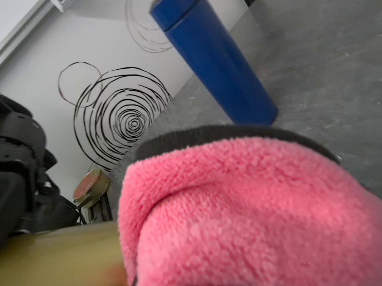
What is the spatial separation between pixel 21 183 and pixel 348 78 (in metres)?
0.366

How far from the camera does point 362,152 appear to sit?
0.250m

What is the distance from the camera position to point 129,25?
0.651m

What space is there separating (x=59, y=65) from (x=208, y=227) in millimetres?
678

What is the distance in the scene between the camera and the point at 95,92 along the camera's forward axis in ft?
2.133

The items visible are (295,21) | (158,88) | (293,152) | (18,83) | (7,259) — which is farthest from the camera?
(158,88)

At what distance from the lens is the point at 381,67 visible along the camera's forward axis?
0.298 metres

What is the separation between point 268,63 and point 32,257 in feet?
1.530

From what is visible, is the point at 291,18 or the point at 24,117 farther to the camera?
the point at 291,18

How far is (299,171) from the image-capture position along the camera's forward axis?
0.063 meters

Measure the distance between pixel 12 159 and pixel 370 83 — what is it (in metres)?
0.361

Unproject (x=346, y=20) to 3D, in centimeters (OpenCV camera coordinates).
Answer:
(24.4, -18.2, 39.3)

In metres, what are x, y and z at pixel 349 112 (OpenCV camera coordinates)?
(0.180, -0.033, 0.288)

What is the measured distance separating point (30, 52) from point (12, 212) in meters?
0.618

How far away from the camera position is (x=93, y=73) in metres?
0.636

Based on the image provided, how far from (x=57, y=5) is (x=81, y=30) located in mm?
92

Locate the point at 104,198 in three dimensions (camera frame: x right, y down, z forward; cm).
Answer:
(-21.9, 13.0, 56.5)

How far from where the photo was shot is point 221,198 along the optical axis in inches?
2.62

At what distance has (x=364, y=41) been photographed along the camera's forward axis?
0.341 metres

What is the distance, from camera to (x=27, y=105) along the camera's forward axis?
1.897 ft

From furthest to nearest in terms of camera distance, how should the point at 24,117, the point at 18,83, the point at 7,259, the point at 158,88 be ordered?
the point at 158,88 > the point at 18,83 > the point at 24,117 > the point at 7,259

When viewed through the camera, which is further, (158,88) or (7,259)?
(158,88)

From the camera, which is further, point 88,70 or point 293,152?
point 88,70
